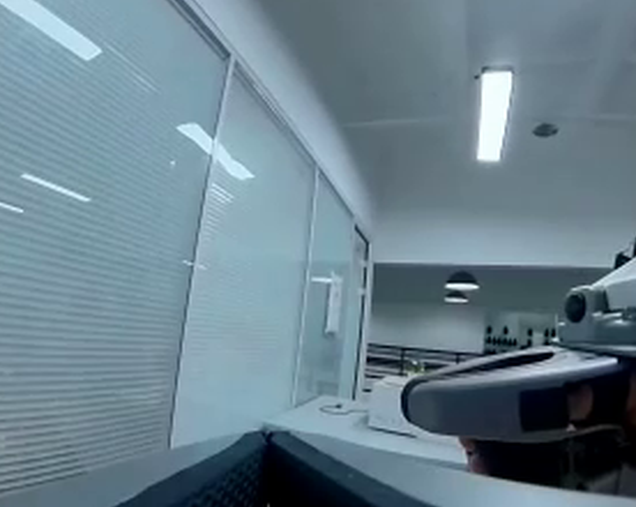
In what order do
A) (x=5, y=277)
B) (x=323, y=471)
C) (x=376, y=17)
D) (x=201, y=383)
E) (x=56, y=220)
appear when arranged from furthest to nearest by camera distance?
(x=376, y=17), (x=201, y=383), (x=56, y=220), (x=5, y=277), (x=323, y=471)

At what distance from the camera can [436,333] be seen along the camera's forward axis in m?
5.335

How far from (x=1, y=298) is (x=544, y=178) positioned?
491.7 centimetres

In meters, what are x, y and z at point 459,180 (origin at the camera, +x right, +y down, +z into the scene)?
(1.727, -0.880, 4.137)

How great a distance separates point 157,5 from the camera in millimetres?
1019

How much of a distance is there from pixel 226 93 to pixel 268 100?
370 millimetres

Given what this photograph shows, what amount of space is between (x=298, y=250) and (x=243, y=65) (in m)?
1.107

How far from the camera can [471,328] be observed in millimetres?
5246

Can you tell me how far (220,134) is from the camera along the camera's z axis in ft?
4.593

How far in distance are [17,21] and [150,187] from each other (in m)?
0.620

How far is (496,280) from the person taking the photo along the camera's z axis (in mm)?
4941

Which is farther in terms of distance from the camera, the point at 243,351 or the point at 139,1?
the point at 243,351

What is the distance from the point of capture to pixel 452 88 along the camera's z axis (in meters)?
3.046

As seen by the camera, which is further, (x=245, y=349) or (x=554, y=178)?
(x=554, y=178)

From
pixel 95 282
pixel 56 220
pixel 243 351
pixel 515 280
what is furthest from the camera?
pixel 515 280

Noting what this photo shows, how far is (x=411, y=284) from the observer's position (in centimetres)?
535.5

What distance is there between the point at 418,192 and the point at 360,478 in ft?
14.411

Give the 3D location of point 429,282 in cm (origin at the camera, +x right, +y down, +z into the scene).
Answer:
(172.3, 43.4, 531.6)

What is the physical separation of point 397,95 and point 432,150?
0.945m

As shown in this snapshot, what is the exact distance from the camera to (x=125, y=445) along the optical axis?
2.972 feet

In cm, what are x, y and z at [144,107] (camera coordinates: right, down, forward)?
(-55.2, -48.6, 99.8)

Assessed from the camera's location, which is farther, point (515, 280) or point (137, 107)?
point (515, 280)

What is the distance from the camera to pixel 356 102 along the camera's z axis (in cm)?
323.5
